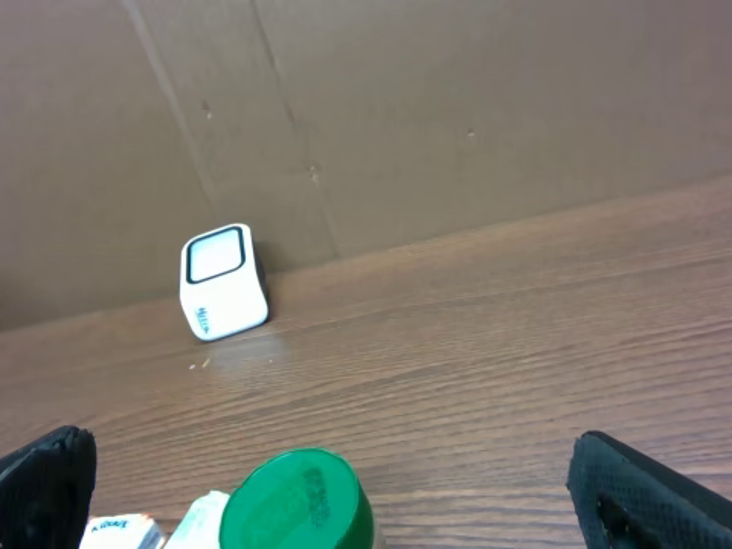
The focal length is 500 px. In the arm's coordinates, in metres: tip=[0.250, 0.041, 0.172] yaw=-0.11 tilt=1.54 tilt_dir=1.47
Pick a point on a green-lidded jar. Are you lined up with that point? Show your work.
Green-lidded jar: at (298, 508)
Where the gripper would land, going straight down: below the picture
Offset right in the picture ≈ -0.052 m
Offset up in the picture ≈ 0.079 m
Picture right, in the arm's axes = (cos(yaw), sin(yaw)) = (cos(-0.11), sin(-0.11)) = (0.994, -0.110)
Picture up, in the arm's axes = (-sin(yaw), cos(yaw)) = (0.110, 0.994)
Move = offset right × picture right + offset up × picture up = -0.052 × (0.994, -0.110) + 0.079 × (0.110, 0.994) = (-0.043, 0.084) m
New position = tip + move = (0.250, 0.041) + (-0.043, 0.084) = (0.207, 0.125) m
Distance to move = √((-0.043)² + 0.084²) = 0.094 m
Lined up (within 0.02 m)? 0.094 ≥ 0.02, so no
